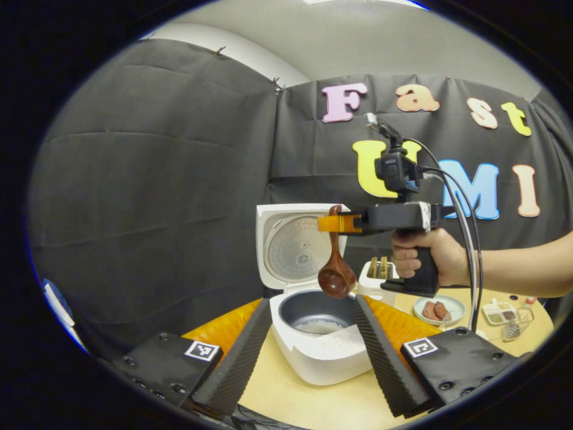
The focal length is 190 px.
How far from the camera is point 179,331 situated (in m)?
0.662

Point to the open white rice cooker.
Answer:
(316, 331)

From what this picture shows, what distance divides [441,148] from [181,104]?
1323 mm

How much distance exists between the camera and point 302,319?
492 millimetres

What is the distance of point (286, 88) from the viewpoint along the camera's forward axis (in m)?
1.147

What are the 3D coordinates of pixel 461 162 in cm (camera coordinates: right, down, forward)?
(85.2, -30.9, 60.4)

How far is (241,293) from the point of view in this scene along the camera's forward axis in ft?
3.196

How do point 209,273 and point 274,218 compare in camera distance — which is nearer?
point 274,218

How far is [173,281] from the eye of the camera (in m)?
0.701

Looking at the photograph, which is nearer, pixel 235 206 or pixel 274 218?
pixel 274 218

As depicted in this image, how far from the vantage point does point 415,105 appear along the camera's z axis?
709 mm

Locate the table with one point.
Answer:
[307, 400]

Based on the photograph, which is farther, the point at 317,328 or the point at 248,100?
the point at 248,100

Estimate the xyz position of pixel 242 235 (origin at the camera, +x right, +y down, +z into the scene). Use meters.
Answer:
(-0.241, 0.121, 1.003)

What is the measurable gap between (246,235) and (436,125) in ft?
4.114

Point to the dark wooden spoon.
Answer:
[336,272]

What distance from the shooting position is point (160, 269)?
66.1 cm

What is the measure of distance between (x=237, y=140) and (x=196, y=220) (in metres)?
0.532

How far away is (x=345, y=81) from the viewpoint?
924mm

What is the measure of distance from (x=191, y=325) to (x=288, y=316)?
2.141ft
